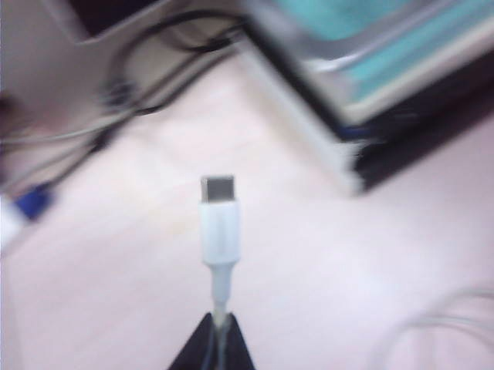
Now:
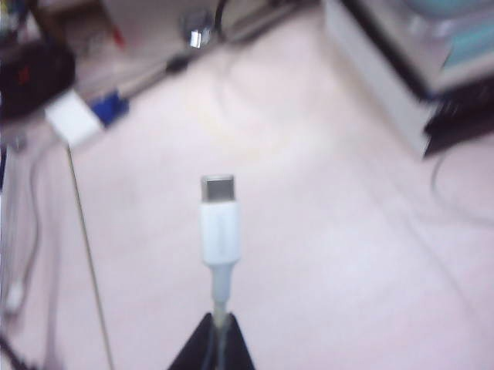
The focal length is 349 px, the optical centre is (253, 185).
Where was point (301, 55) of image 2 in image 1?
[225, 104]
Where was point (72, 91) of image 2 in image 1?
out of view
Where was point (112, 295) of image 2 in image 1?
out of view
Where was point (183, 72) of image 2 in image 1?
[106, 147]
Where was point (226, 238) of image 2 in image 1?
moved
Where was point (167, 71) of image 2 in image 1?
[91, 150]
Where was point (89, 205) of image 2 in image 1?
[18, 314]
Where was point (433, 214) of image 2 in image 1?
[383, 257]
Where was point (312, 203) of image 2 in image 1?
[251, 268]
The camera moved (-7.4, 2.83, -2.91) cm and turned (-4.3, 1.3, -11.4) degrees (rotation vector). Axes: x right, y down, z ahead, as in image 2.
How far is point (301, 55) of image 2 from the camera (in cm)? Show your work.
Same point in image 1: (225, 104)
Lens distortion: small
Without the rotation = (225, 104) rotated by (4.3, -1.3, 11.4) degrees = (236, 71)
Disparity in x = 236 - 301 = -65 px
Pixels from centre = 236 - 253 = -17 px
Depth = (focal length × move right - pixels from centre × move ahead) / disparity = (349 × (-7.4) - (-17) × (-2.91)) / (-65) = (-2582.6 - 49.47) / (-65) = -2632.07 / (-65) = 40.5 cm
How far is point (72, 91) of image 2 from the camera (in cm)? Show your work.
Same point in image 1: out of view, so can't triangulate
Estimated depth ≈ 39.8 cm
